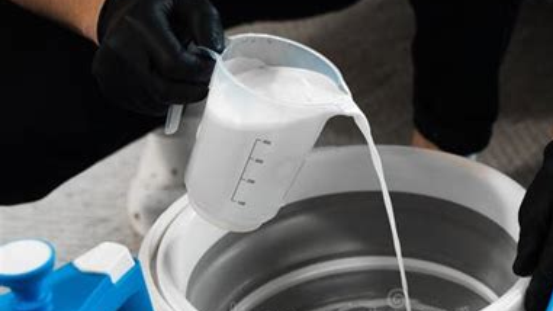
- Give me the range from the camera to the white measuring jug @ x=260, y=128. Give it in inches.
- ~50.7 in
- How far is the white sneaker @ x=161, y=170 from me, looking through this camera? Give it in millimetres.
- ~1811 mm
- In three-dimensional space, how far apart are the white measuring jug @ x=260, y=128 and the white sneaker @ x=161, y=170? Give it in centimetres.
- ~54.0 cm
